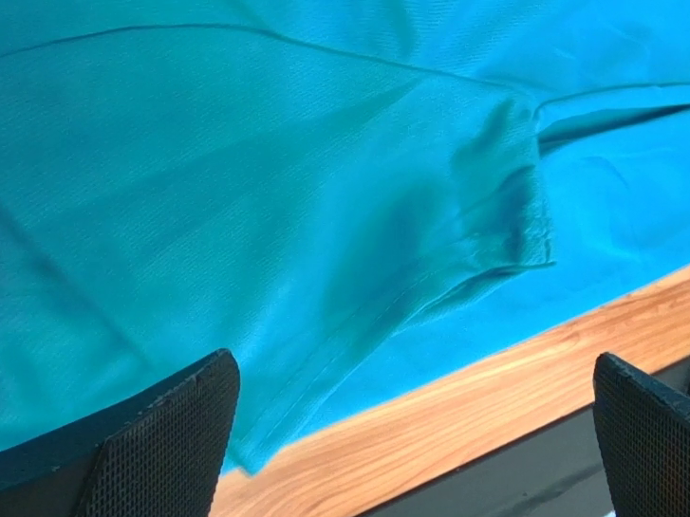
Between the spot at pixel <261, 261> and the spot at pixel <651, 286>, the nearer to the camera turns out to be the spot at pixel <261, 261>.
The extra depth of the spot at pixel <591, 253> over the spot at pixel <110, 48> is 0.144 meters.
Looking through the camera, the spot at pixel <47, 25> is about 0.159 meters away.
